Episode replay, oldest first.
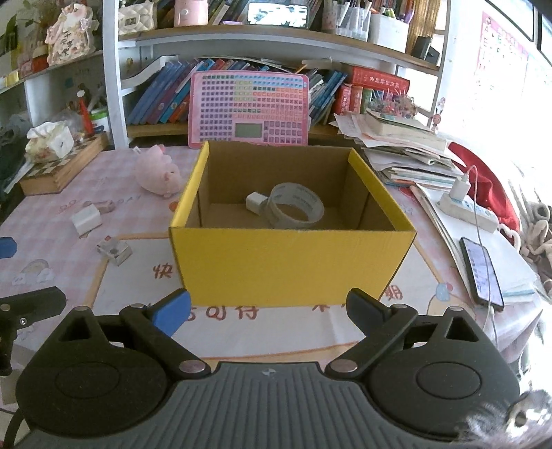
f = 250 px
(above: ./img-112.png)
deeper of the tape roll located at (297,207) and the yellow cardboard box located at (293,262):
the tape roll
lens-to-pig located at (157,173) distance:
43.2 centimetres
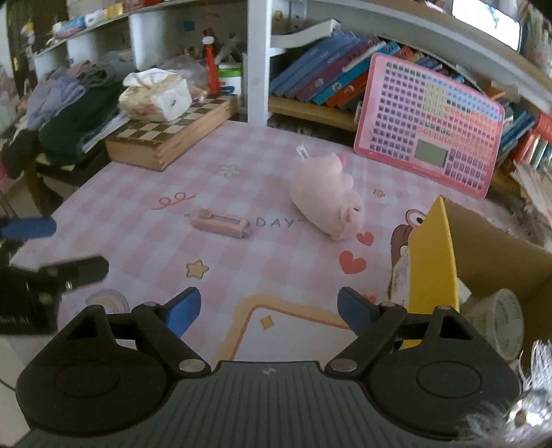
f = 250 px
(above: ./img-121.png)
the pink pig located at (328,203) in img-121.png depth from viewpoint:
29.2 centimetres
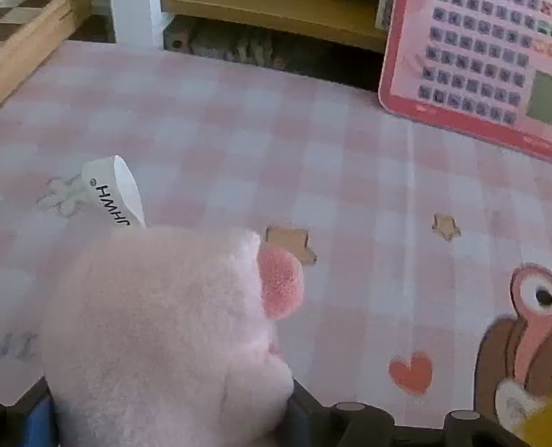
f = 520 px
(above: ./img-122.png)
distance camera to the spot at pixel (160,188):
33.4 centimetres
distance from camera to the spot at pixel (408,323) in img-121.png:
7.8 centimetres
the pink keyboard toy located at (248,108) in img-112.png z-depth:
62.8 centimetres
